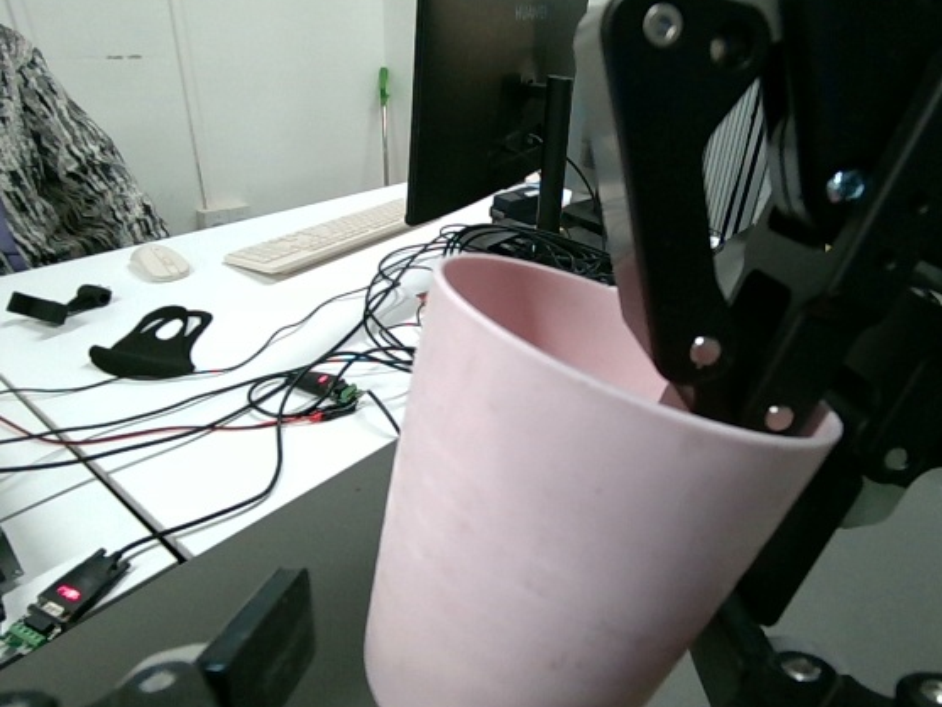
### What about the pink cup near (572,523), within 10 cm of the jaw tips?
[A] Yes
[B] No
[A]

